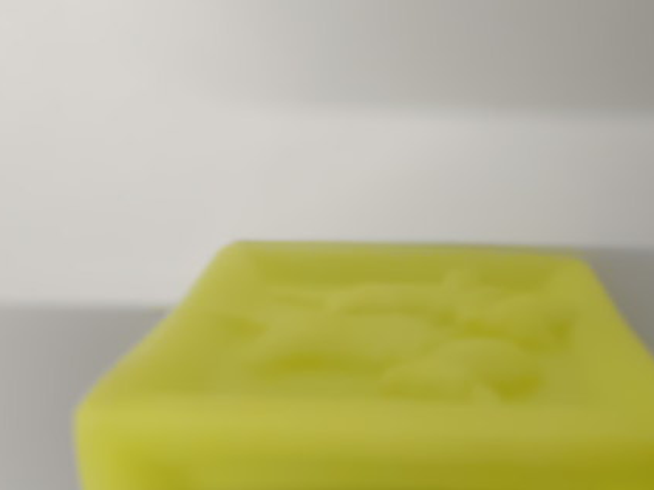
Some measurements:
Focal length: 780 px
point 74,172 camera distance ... 11 cm.
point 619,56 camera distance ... 10 cm.
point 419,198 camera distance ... 11 cm.
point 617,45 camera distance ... 10 cm.
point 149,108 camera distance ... 11 cm.
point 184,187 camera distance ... 11 cm.
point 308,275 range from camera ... 9 cm.
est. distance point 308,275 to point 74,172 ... 4 cm.
